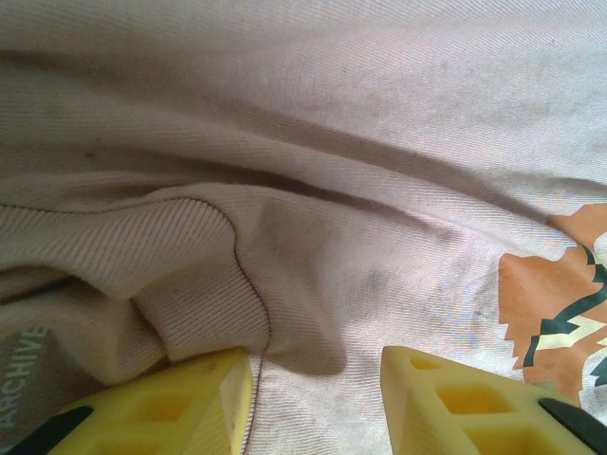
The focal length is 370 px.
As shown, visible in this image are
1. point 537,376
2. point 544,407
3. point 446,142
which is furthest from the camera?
point 537,376

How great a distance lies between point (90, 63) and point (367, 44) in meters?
0.07

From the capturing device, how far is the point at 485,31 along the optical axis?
114mm

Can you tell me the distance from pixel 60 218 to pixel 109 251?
0.038ft

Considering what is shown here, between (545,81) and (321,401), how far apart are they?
0.438ft

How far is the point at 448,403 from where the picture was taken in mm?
71

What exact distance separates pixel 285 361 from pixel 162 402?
3.3cm

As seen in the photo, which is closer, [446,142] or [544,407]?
[544,407]

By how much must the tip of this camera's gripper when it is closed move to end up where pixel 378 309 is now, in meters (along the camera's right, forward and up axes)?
(0.019, 0.014, 0.011)

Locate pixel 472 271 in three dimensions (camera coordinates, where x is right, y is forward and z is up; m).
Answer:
(0.055, 0.123, -0.015)

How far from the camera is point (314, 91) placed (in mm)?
95

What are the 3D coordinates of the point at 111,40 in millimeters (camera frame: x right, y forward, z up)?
(-39, 73, 38)

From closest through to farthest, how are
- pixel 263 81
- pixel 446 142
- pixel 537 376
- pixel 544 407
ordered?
pixel 544 407 < pixel 263 81 < pixel 446 142 < pixel 537 376

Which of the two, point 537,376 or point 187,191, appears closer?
point 187,191

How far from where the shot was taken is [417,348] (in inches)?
4.55

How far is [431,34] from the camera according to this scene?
106mm

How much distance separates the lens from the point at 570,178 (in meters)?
0.14

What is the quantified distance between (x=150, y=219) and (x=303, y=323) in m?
0.04

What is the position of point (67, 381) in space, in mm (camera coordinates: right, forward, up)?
(-47, 73, -31)

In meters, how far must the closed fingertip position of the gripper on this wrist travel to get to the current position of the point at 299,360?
0.004

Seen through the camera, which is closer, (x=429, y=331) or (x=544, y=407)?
(x=544, y=407)

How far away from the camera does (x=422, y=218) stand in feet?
0.37

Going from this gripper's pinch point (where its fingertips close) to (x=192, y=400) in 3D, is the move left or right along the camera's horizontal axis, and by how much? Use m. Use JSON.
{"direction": "left", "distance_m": 0.023}

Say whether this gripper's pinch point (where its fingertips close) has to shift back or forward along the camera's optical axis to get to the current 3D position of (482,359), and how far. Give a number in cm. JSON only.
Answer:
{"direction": "forward", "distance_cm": 3.8}

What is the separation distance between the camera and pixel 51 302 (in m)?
0.06

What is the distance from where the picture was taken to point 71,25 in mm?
70

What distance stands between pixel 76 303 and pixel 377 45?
0.309ft
